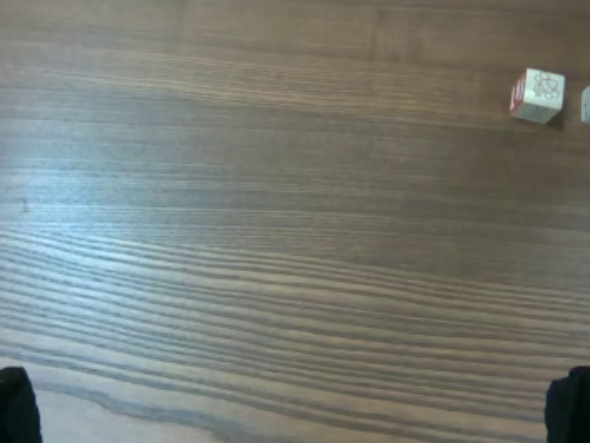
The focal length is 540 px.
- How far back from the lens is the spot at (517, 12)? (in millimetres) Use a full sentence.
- The spot at (517, 12) is at a depth of 459 millimeters.
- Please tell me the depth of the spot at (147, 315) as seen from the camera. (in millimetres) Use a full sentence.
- The spot at (147, 315) appears at a camera distance of 395 millimeters.
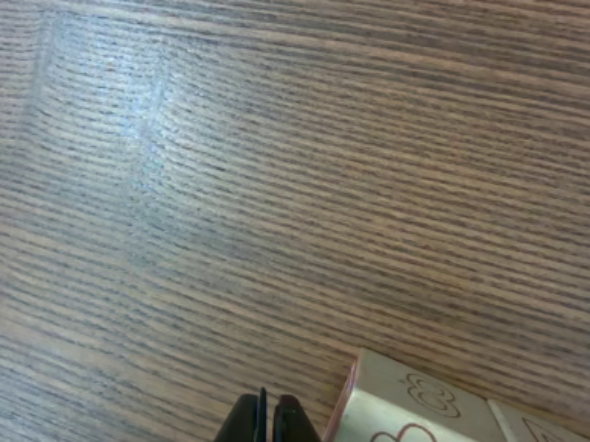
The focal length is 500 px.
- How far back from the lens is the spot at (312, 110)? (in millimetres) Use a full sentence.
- The spot at (312, 110) is at a depth of 122 millimeters.
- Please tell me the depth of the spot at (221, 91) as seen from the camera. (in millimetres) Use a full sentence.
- The spot at (221, 91) appears at a camera distance of 126 millimeters.
